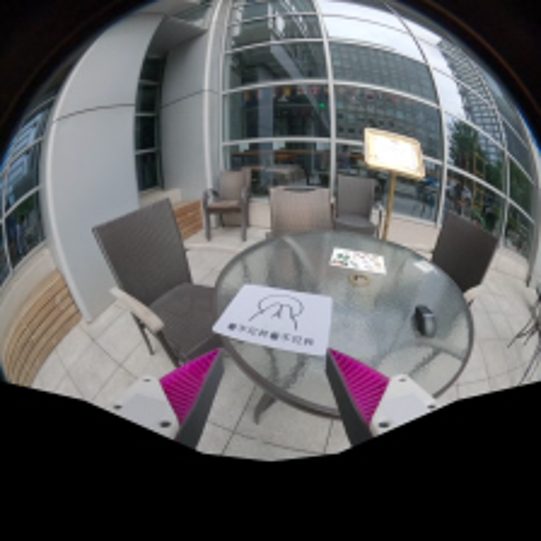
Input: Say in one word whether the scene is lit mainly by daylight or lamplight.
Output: Daylight
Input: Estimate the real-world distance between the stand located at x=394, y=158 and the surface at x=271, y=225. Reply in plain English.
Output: That's roughly 1.05m.
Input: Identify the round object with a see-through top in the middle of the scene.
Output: It is a glass-topped patio table.
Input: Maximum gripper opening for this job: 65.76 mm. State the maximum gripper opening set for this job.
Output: 65.76 mm
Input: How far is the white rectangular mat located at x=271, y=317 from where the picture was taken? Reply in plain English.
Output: 0.52m from the camera.
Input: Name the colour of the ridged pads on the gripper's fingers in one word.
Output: Magenta
